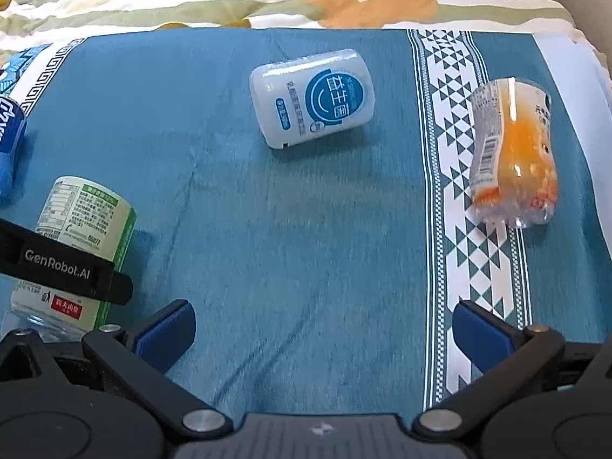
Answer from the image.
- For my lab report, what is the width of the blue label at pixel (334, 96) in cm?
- I'd put it at 3.9 centimetres.
